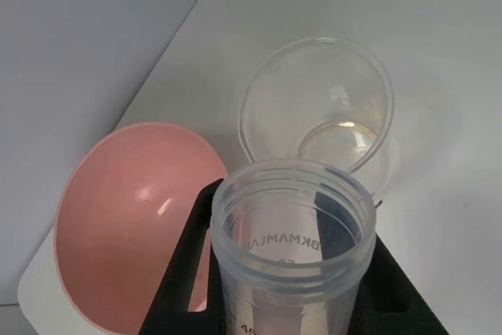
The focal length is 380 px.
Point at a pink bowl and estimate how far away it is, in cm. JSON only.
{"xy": [141, 176], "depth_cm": 31.6}
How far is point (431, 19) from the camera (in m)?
0.285
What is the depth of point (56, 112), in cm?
31.9
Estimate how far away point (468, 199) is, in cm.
25.8
